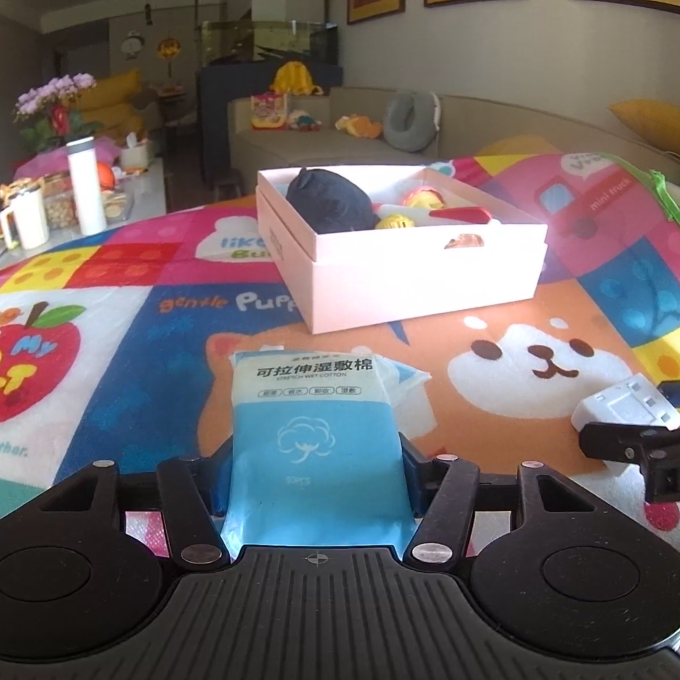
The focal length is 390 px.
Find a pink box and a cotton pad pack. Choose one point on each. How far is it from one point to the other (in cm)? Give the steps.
Pink box: at (351, 279), depth ≈ 23.7 cm
Cotton pad pack: at (319, 475), depth ≈ 11.3 cm
Difference across the image ≈ 8.2 cm
Depth difference = 23.7 - 11.3 = 12.4 cm
Total distance = √(difference across the image² + depth difference²) = √(8.2² + 12.4²) = 14.9 cm
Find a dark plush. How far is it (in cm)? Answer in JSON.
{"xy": [330, 204], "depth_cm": 32.1}
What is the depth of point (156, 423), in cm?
19.1
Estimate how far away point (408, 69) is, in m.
1.724
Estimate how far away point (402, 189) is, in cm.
40.9
